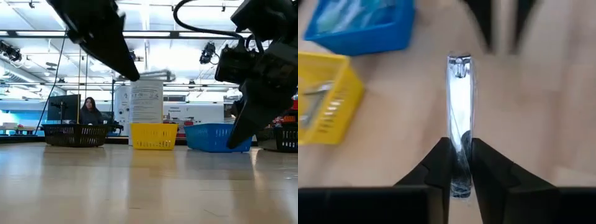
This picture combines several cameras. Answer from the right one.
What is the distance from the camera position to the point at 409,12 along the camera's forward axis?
29.6cm

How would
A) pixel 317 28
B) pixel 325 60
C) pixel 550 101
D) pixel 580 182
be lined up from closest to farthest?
pixel 580 182 < pixel 550 101 < pixel 325 60 < pixel 317 28

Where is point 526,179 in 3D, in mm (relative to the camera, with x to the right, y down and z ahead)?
(25, 21, 63)

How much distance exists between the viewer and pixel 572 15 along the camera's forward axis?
25.0cm

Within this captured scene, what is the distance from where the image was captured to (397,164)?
9.20 inches

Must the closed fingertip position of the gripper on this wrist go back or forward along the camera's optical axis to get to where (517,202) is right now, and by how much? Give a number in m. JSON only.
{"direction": "back", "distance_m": 0.058}

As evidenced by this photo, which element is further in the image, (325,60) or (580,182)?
(325,60)

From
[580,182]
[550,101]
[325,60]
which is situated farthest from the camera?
[325,60]

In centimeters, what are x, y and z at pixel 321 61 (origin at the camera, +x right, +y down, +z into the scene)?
(-16.9, -6.8, 26.6)

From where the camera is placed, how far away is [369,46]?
0.967ft

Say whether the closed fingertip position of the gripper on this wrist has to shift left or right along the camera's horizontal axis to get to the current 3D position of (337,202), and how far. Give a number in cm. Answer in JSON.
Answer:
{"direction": "left", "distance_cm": 2.7}

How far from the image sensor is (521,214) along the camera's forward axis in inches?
1.92

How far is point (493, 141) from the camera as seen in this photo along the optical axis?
0.708 feet

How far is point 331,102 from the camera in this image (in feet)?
0.761

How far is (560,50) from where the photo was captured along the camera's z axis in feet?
0.776

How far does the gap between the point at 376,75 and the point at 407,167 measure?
0.487ft

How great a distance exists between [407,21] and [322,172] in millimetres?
237

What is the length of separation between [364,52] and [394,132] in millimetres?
144

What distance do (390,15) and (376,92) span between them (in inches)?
5.58

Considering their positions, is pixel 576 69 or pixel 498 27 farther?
pixel 498 27

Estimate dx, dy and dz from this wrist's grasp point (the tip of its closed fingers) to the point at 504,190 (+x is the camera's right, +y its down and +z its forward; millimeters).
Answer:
(9, 3, -51)

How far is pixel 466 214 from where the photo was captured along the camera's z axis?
195mm

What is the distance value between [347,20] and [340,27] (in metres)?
0.015

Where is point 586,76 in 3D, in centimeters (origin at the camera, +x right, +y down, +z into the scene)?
(15.0, -3.8, 21.7)

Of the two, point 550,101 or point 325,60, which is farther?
point 325,60

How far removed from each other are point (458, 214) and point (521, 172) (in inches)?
6.01

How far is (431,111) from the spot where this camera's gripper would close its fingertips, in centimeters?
14.4
